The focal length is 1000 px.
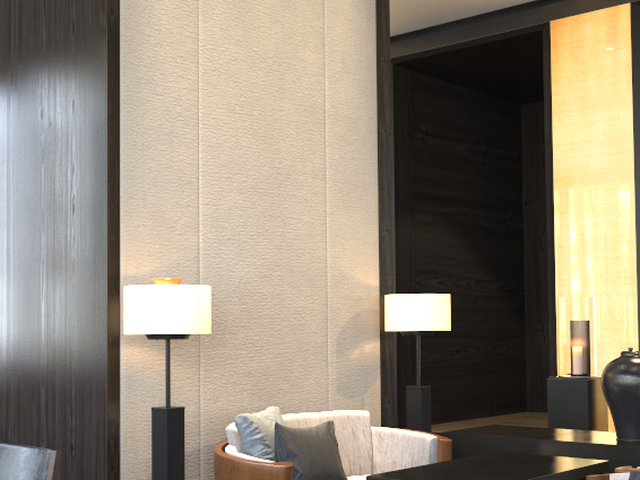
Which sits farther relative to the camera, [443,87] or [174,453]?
[443,87]

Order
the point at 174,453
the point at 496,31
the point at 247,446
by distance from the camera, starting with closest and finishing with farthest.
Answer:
the point at 174,453
the point at 247,446
the point at 496,31

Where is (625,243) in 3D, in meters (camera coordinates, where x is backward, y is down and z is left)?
(-9.44, 0.03, -2.87)

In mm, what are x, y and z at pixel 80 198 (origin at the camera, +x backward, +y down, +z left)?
(-4594, -191, 1097)

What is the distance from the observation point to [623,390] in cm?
520

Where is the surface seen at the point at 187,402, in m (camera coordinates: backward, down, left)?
(-4.77, 0.78, 0.64)

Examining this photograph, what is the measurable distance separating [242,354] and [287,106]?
1.37 metres

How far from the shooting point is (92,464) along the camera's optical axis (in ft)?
14.5

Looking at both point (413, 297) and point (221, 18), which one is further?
point (413, 297)

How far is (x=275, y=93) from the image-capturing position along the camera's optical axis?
5.38 m

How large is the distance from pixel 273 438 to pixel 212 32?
2.04 meters

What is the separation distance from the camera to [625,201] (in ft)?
31.1

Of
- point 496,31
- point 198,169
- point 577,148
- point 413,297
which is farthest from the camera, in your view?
point 496,31

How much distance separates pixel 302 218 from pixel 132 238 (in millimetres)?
1180

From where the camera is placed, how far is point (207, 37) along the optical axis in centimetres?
503

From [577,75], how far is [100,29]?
6400mm

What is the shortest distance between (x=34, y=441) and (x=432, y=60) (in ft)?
25.2

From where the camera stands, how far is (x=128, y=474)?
4.47 metres

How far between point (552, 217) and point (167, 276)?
6.06 metres

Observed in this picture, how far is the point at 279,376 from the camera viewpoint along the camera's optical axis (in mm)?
5262

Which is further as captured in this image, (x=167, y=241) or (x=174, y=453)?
(x=167, y=241)

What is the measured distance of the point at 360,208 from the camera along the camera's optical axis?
19.3 ft

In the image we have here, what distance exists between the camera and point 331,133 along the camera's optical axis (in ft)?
18.8
